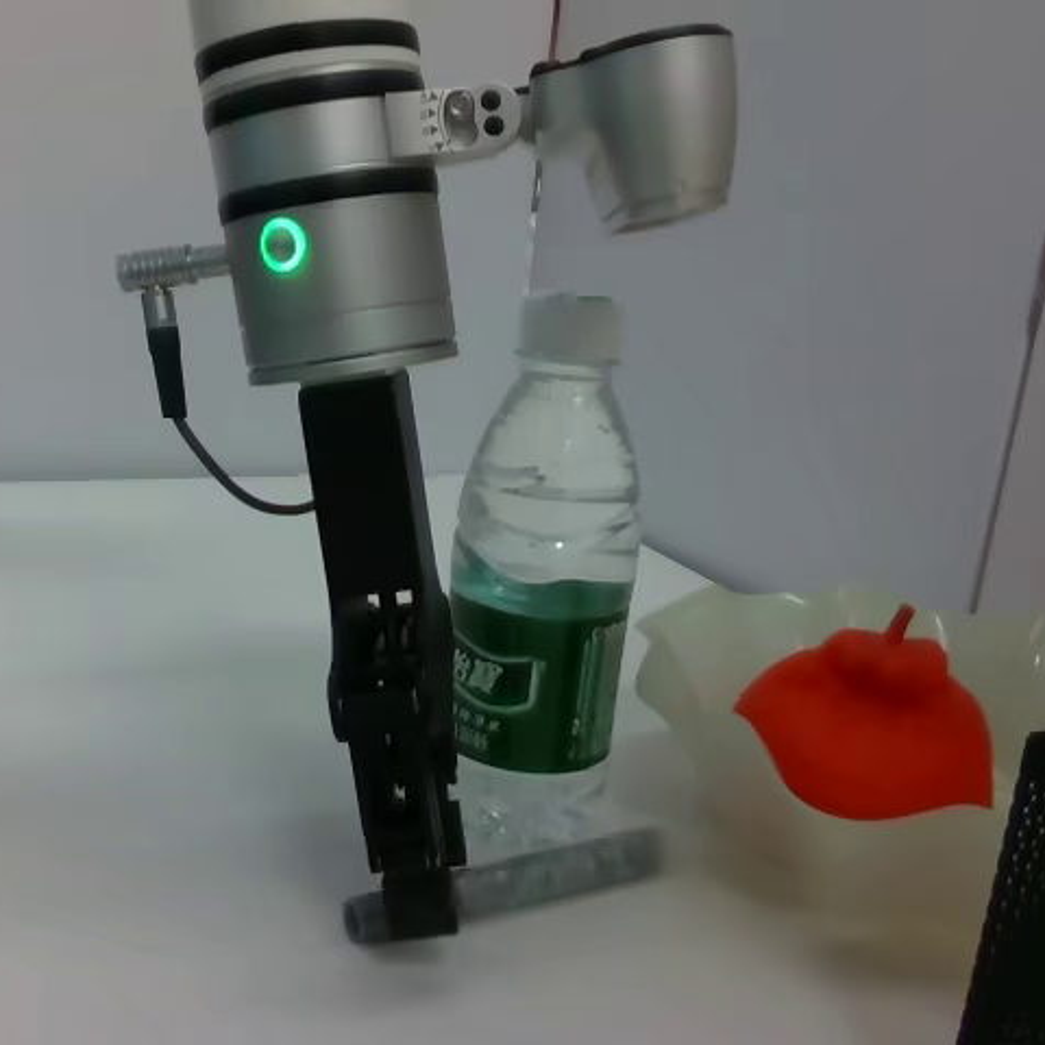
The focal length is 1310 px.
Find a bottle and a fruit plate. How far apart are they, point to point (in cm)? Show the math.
Bottle: pixel (545, 564), depth ≈ 40.3 cm
Fruit plate: pixel (902, 887), depth ≈ 38.9 cm
Gap across the image ≈ 13.9 cm
Depth gap = 40.3 − 38.9 = 1.4 cm
Total distance = √(gap across the image² + depth gap²) = √(13.9² + 1.4²) = 14.0 cm
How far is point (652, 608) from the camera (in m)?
0.68
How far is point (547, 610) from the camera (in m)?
0.41
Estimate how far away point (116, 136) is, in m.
0.78
